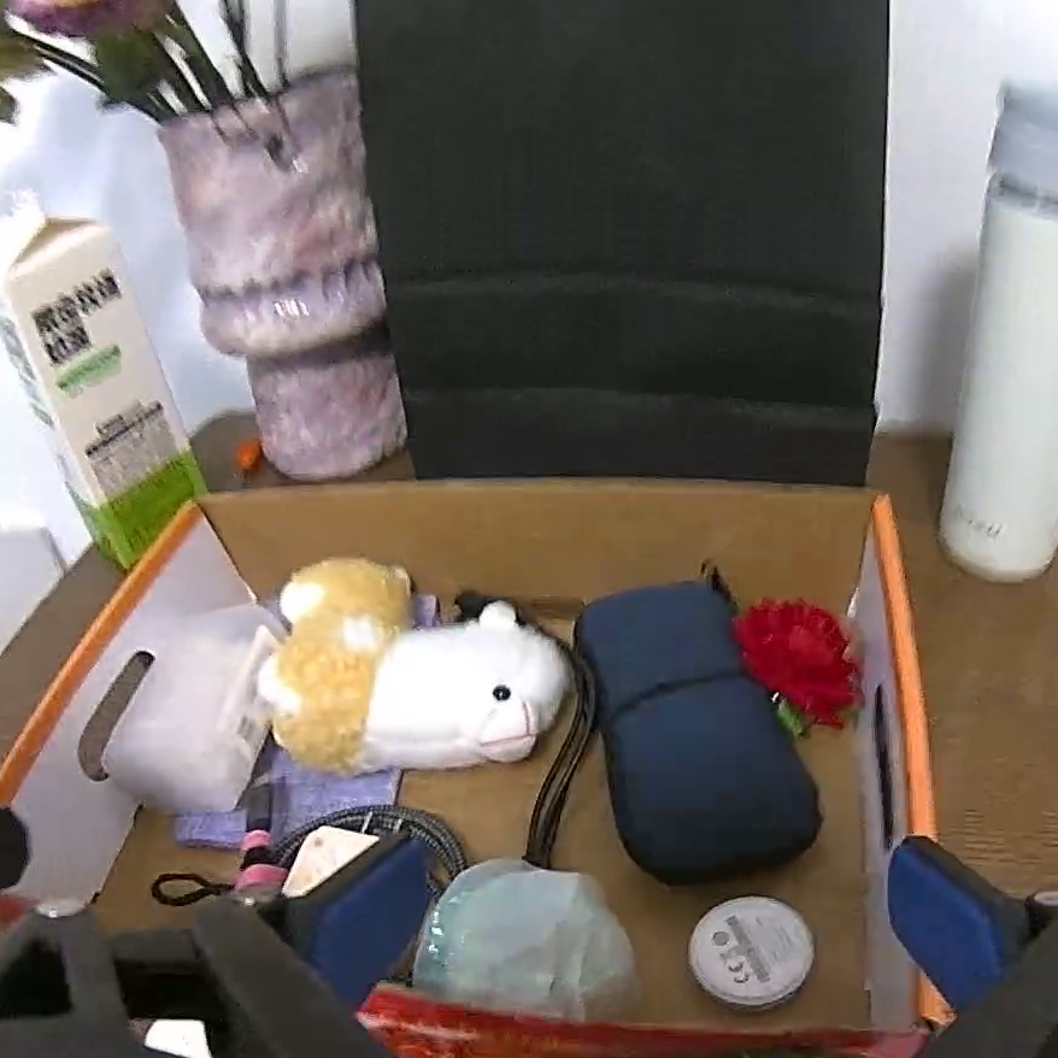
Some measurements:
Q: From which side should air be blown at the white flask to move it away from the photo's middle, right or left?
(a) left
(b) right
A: a
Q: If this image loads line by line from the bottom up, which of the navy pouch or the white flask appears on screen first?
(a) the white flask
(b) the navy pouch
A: b
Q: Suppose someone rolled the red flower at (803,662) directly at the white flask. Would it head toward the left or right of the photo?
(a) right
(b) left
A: a
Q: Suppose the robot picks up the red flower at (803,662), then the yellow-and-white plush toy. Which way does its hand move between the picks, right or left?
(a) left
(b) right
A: a
